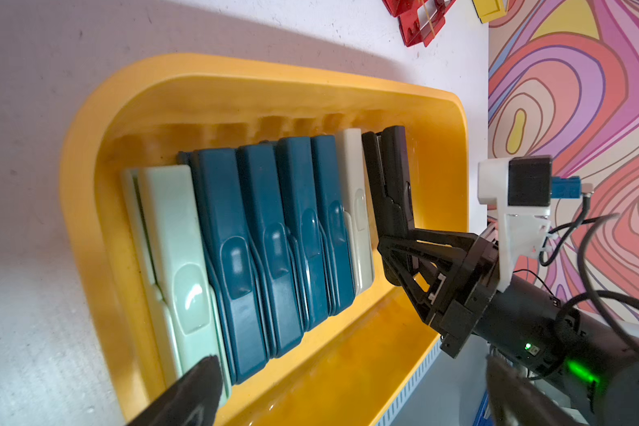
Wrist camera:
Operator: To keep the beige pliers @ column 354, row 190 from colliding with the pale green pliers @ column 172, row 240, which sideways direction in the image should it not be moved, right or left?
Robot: left
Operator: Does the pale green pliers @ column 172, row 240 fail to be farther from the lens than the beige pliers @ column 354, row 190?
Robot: yes
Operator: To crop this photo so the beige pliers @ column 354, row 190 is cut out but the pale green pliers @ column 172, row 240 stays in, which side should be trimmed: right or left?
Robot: right
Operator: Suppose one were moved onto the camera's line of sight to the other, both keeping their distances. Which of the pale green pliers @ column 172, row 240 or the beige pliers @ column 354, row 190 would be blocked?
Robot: the beige pliers
